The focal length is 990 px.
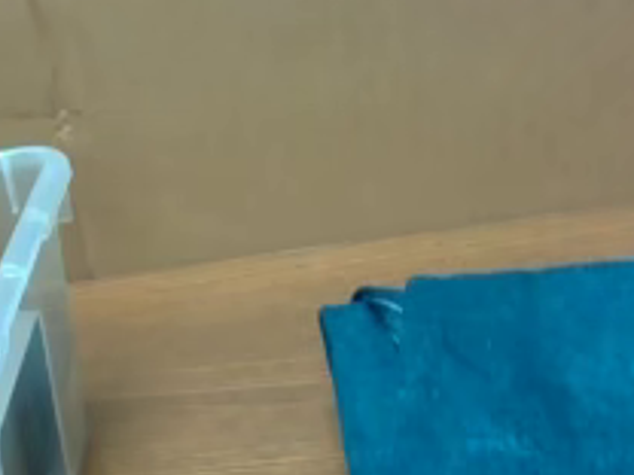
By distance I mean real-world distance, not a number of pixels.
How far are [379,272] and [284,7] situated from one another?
6.48 inches

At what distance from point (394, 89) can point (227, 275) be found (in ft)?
0.489

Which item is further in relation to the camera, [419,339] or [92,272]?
[92,272]

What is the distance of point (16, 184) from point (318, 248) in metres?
0.261

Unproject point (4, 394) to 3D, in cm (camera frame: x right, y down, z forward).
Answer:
(-8.7, 4.4, 26.5)

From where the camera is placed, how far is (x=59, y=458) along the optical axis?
1.320 feet

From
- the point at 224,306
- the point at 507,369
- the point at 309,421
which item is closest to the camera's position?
the point at 507,369

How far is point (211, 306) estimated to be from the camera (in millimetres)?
586

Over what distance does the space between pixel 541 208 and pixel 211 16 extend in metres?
0.236

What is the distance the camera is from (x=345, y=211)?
646 millimetres

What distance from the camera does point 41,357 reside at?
0.364 meters

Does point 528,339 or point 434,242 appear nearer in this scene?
point 528,339

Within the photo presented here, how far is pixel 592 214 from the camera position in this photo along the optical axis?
65.1 centimetres

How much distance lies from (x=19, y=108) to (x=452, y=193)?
0.273 meters

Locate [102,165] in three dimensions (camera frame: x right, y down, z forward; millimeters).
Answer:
(-135, -46, 617)

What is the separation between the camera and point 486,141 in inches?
25.18

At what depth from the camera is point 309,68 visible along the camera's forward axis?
0.611 metres

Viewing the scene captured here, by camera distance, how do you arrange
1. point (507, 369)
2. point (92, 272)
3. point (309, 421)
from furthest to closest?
point (92, 272), point (309, 421), point (507, 369)

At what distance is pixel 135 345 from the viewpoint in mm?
548

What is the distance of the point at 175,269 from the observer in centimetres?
64.4

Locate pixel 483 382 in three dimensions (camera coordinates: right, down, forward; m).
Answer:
(0.056, 0.051, 0.366)

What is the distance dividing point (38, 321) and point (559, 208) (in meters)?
0.400
